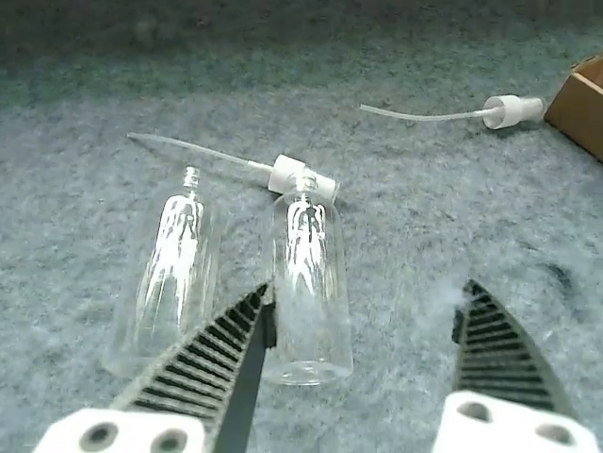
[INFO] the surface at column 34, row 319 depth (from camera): 0.211 metres
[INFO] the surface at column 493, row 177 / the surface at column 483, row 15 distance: 0.206 metres
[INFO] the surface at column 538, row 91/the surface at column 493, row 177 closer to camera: the surface at column 493, row 177
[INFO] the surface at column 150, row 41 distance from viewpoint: 0.350 metres
